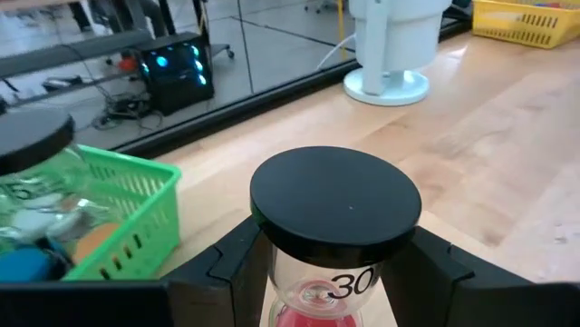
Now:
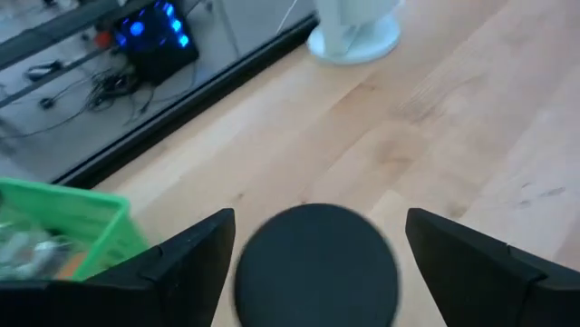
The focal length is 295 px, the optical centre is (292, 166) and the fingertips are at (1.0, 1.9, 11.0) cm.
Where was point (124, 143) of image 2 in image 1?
[149, 140]
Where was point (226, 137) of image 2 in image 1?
[259, 147]
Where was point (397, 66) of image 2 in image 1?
[427, 113]
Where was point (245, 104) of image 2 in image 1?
[276, 124]
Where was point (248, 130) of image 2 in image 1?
[282, 144]
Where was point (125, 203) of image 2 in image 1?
[177, 173]
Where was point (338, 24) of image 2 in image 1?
[380, 67]
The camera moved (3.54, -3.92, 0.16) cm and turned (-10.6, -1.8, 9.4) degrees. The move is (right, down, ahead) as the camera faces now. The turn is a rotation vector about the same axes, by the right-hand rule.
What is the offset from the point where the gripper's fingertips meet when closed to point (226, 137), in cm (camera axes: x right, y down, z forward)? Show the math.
In image 1: (259, 147)
Lens distortion: small
With the camera's turn undone = (259, 147) rotated by (10.6, 1.8, -9.4) degrees = (260, 96)
Shift in y = 96 − 137 = -41 px
Pixels from centre = 96 − 166 = -70 px
Depth = (focal length × move down − pixels from centre × move ahead) ÷ shift = (295 × (-3.92) − (-70) × 0.16) ÷ (-41) = (-1156.4 − (-11.2)) ÷ (-41) = -1145.2 ÷ (-41) = 27.9 cm
Right of the camera = (x − centre x) × depth ÷ focal length = (226 − 292) × 27.9 ÷ 295 = -6.2 cm
Down from the camera = (y − centre y) × depth ÷ focal length = (137 − 166) × 27.9 ÷ 295 = -2.7 cm
From the fingertips = (right, down, depth) − fingertips = (-6.2, -2.7, 27.9) − (1.0, 1.9, 11.0) = (-7.2, -4.6, 16.9) cm
Between the fingers? no
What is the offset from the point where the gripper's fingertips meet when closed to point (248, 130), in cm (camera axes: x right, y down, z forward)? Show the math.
In image 1: (282, 144)
Lens distortion: small
With the camera's turn undone = (282, 144) rotated by (10.6, 1.8, -9.4) degrees = (283, 89)
Shift in y = 89 − 130 = -41 px
Pixels from centre = 89 − 166 = -77 px
Depth = (focal length × move down − pixels from centre × move ahead) ÷ shift = (295 × (-3.92) − (-77) × 0.16) ÷ (-41) = (-1156.4 − (-12.32)) ÷ (-41) = -1144.08 ÷ (-41) = 27.9 cm
Right of the camera = (x − centre x) × depth ÷ focal length = (248 − 292) × 27.9 ÷ 295 = -4.2 cm
Down from the camera = (y − centre y) × depth ÷ focal length = (130 − 166) × 27.9 ÷ 295 = -3.4 cm
From the fingertips = (right, down, depth) − fingertips = (-4.2, -3.4, 27.9) − (1.0, 1.9, 11.0) = (-5.2, -5.3, 16.9) cm
Between the fingers? no
